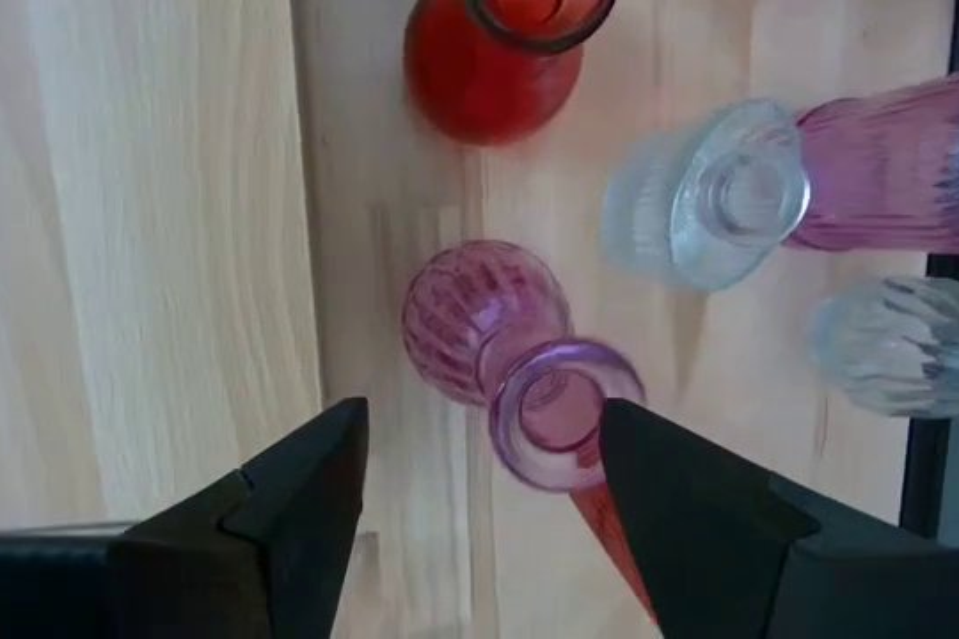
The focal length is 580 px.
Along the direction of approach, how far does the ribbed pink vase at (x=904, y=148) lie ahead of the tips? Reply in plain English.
The gripper's remaining advance to be level with the ribbed pink vase at (x=904, y=148) is 10.0 centimeters.
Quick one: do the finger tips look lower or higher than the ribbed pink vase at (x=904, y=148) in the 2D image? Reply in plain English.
In the 2D image, the finger tips appear lower than the ribbed pink vase at (x=904, y=148).
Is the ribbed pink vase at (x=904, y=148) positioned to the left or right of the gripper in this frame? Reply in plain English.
Relative to my fingers, the ribbed pink vase at (x=904, y=148) is on my right.
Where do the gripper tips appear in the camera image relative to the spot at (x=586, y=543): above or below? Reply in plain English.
The gripper tips appear above the spot at (x=586, y=543) in the camera image.
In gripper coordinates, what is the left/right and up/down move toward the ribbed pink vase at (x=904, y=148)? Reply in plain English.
In the end effector's frame, pointing the fingers straight at the ribbed pink vase at (x=904, y=148) calls for a shift of 14.2 centimeters right and 4.6 centimeters up.
